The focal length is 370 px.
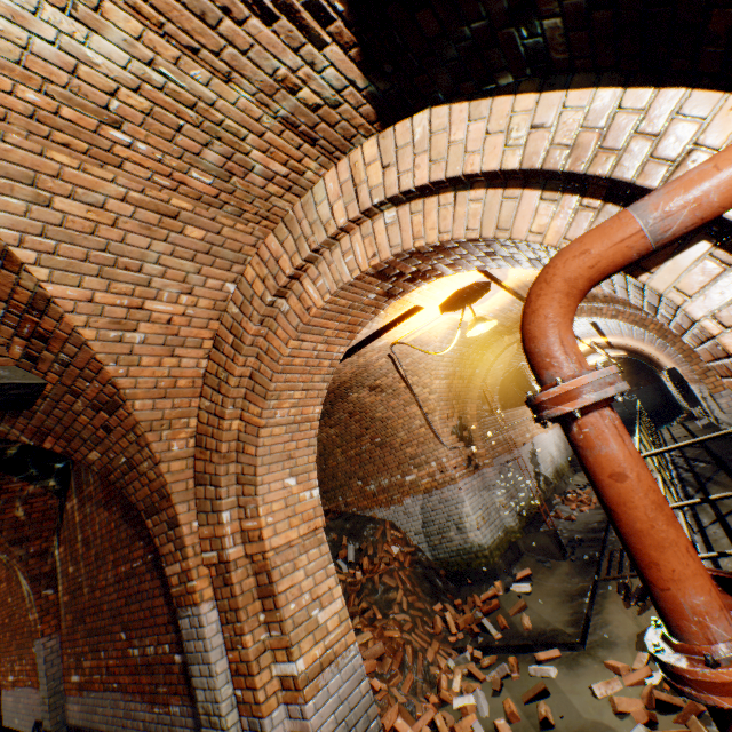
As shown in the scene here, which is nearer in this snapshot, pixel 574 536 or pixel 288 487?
pixel 288 487

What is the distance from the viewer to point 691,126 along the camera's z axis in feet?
4.48

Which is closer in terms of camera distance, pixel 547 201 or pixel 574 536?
pixel 547 201

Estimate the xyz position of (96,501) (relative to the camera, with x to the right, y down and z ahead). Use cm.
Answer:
(-375, 189, 510)

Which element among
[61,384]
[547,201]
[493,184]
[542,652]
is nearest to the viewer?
[547,201]

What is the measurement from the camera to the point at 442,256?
242cm

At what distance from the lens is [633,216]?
141 cm

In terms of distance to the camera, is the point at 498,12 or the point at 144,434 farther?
the point at 144,434

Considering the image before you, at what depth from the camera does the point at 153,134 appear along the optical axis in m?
1.98

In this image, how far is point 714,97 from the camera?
4.34 feet

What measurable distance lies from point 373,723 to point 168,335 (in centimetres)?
360

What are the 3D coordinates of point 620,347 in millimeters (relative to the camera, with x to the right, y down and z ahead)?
(11038, -819, 15875)

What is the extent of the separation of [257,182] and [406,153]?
1.04 metres

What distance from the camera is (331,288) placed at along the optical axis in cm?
264

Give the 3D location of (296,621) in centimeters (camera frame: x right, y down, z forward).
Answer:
(-55, 204, 292)

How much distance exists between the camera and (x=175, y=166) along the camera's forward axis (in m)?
2.18

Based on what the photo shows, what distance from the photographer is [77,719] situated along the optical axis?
5.27 metres

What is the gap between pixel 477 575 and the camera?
6965 millimetres

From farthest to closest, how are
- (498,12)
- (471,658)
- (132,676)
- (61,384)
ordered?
1. (471,658)
2. (132,676)
3. (61,384)
4. (498,12)

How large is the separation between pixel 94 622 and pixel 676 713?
268 inches

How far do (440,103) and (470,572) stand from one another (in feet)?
24.8

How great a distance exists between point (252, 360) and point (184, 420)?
0.87 meters

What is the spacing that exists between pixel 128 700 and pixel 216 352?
4.46 m
